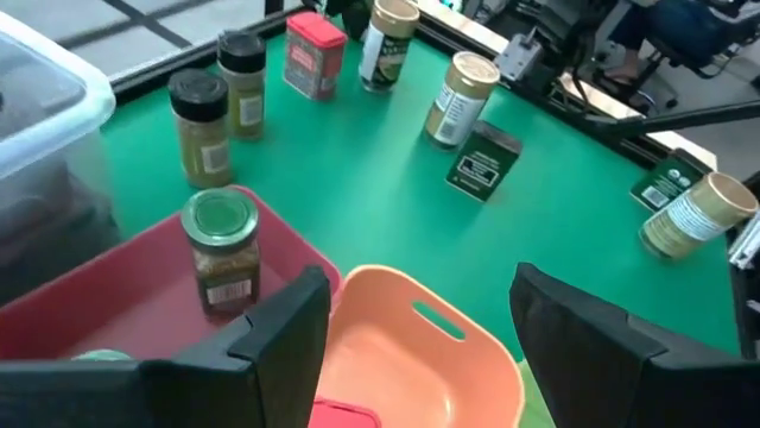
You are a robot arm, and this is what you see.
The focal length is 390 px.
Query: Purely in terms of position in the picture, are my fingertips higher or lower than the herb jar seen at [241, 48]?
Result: lower
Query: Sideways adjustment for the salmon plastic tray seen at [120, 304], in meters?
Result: left by 0.204
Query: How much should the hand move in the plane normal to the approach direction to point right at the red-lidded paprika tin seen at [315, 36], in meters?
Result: left by 0.091, then up by 0.101
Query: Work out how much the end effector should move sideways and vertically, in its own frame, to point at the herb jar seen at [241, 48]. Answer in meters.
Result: left by 0.143, then up by 0.082
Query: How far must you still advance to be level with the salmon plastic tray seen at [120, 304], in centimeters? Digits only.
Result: 14.4
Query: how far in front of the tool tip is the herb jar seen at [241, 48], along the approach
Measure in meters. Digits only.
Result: 0.291
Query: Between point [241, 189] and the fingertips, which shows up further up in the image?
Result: point [241, 189]
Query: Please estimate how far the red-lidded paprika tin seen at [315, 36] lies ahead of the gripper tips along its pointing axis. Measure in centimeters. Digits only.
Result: 39.1
